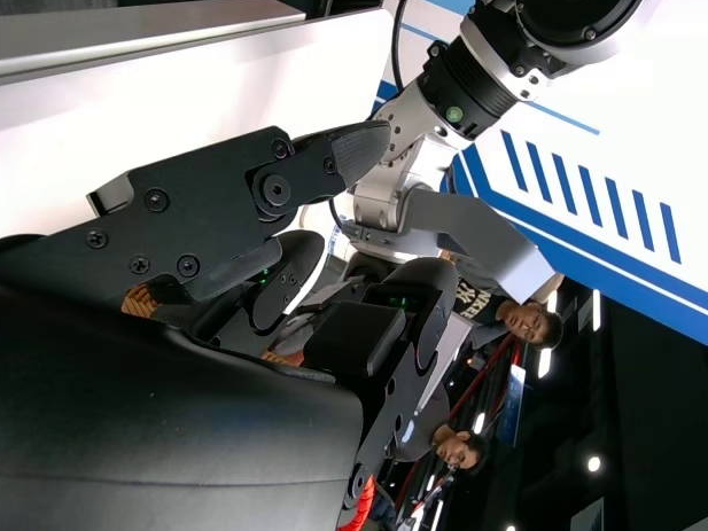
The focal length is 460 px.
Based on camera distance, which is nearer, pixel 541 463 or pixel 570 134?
pixel 570 134

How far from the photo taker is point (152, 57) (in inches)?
10.48

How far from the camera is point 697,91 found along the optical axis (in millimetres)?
838

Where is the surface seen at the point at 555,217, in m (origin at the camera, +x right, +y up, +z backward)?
(0.513, 0.122, -1.137)

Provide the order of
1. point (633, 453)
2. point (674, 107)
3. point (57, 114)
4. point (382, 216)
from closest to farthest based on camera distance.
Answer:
point (57, 114) < point (382, 216) < point (674, 107) < point (633, 453)

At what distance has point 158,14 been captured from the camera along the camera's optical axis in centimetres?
29.4

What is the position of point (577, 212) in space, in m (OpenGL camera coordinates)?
(0.555, 0.131, -1.106)

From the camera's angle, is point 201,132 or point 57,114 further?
point 201,132

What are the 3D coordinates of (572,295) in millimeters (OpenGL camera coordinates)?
(2279, -312, -4670)

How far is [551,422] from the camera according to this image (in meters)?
4.316

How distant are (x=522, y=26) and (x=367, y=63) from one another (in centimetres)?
39.1

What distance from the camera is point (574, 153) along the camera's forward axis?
3.391 feet

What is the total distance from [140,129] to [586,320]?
4975 millimetres

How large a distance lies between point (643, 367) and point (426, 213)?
4.046m

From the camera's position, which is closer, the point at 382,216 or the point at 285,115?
the point at 382,216

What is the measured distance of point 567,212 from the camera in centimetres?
111.8

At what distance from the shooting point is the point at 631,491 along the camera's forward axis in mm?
2874

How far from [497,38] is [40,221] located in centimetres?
28.1

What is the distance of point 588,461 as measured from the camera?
3.462m

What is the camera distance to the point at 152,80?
0.900ft

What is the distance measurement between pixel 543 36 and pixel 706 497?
3133 millimetres

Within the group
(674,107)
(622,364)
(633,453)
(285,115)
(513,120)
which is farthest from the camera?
(622,364)

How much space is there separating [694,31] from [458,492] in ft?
16.640
